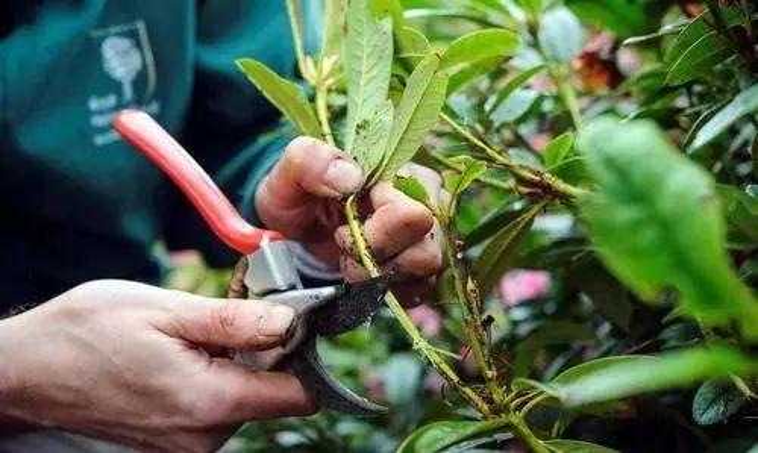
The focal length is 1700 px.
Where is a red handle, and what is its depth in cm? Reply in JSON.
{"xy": [191, 181], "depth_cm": 95.9}
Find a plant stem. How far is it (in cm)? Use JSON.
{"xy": [404, 315], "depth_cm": 78.5}
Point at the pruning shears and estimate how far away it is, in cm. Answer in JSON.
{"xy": [269, 273], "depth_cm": 88.0}
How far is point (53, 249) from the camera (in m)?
1.27
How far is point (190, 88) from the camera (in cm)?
127.7
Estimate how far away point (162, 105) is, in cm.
126.2
